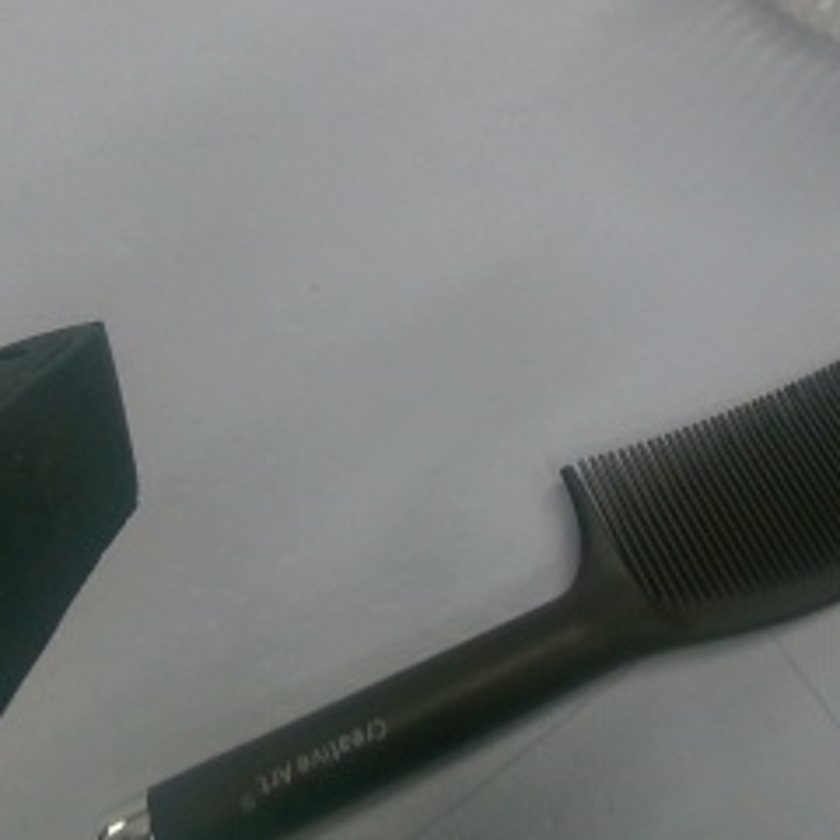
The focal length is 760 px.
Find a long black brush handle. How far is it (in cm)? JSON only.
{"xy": [271, 785], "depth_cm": 14.1}
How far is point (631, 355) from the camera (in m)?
0.20
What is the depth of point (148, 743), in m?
0.15
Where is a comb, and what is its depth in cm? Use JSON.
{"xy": [740, 530], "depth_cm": 17.8}
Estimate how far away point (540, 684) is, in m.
0.16
